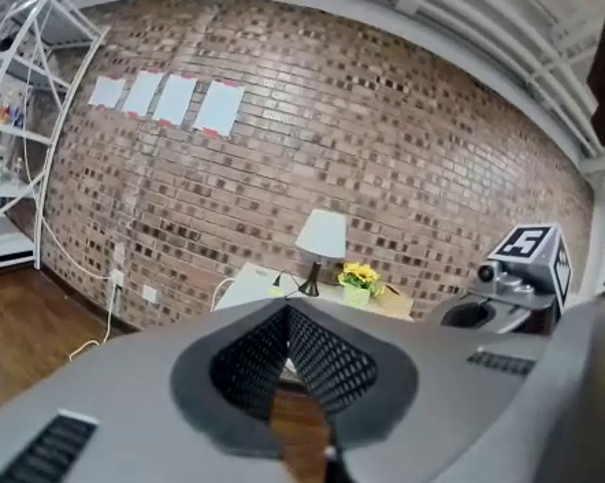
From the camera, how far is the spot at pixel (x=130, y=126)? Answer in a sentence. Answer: In camera coordinates, the spot at pixel (x=130, y=126) has a depth of 32.3 in.
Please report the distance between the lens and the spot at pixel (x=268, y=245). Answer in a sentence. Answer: Relative to the camera, the spot at pixel (x=268, y=245) sits at a depth of 39.9 in.
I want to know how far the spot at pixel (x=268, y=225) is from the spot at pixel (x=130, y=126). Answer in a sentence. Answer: The straight-line distance between the spot at pixel (x=268, y=225) and the spot at pixel (x=130, y=126) is 39.1 in.
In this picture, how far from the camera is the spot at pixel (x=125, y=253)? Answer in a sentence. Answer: From the lens, the spot at pixel (x=125, y=253) is about 37.1 in away.
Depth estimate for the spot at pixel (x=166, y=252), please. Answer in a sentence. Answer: Measured from the camera, the spot at pixel (x=166, y=252) is 38.0 in away.
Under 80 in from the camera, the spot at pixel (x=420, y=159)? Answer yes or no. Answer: yes
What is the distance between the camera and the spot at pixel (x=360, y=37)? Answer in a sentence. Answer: The spot at pixel (x=360, y=37) has a depth from the camera of 33.7 in.
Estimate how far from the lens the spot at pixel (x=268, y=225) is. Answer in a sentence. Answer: From the viewpoint of this photo, the spot at pixel (x=268, y=225) is 39.2 in away.
